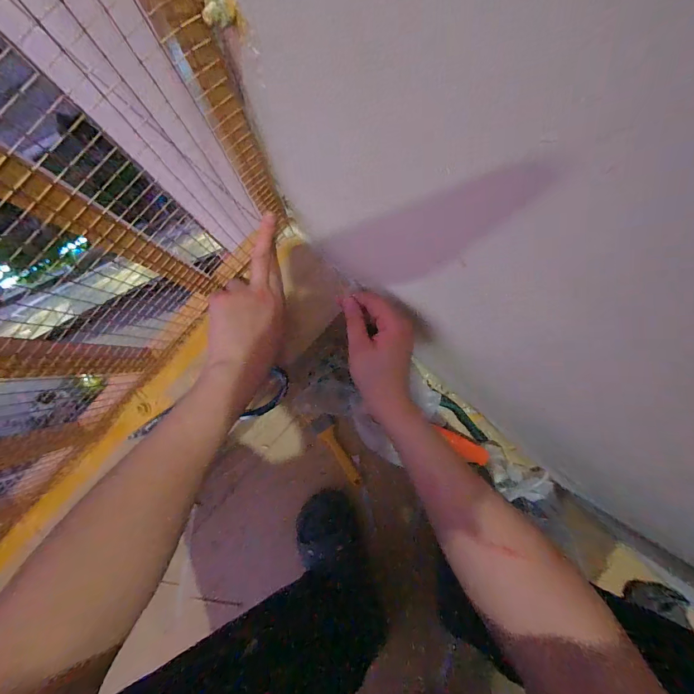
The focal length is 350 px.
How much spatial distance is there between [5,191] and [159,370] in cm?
32.5

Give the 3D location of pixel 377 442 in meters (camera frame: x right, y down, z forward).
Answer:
(0.053, 0.166, 0.609)

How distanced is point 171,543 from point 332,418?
368 mm

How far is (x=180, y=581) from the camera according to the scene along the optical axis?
23.93 inches

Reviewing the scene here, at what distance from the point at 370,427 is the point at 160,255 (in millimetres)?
433

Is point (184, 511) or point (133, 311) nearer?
point (184, 511)

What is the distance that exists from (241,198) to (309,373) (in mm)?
316

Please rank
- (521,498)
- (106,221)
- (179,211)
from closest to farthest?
(106,221) < (179,211) < (521,498)

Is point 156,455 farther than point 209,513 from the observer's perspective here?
No

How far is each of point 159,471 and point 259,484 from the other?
39.4cm

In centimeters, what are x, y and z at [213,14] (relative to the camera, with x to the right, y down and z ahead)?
(-6.5, -16.2, 17.1)

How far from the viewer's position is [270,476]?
2.142 feet

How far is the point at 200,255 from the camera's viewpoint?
353 millimetres

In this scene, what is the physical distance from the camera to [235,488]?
0.647 meters

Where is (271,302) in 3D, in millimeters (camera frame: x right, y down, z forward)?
(-85, -51, 398)

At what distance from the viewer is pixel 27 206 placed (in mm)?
186

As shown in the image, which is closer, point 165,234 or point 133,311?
point 165,234

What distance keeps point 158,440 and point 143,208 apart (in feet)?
0.606

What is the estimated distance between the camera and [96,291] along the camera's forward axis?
0.907 feet

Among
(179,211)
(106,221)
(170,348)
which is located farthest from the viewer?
(170,348)

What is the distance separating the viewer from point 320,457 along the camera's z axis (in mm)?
637

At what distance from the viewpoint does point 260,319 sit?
37.8 cm

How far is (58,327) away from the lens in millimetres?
270
